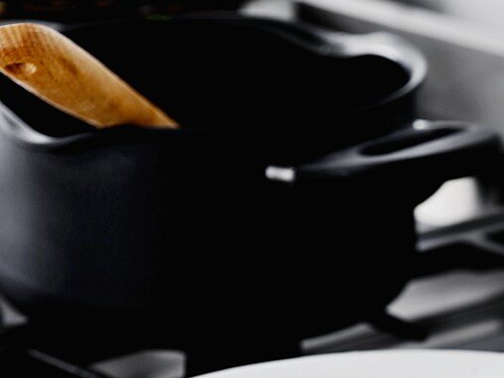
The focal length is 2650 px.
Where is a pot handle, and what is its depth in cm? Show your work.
Location: (408, 157)
Endpoints: (293, 177), (498, 141)
Size in pixels = sqrt((498 - 293)**2 + (177 - 141)**2) = 208 px
True size ~ 8.7 cm
Distance = focal length * true size / size in pixels = 2650 * 8.7 / 208 = 110.8 cm
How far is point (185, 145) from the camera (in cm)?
108.9
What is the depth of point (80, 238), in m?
1.104
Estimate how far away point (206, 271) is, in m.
1.118
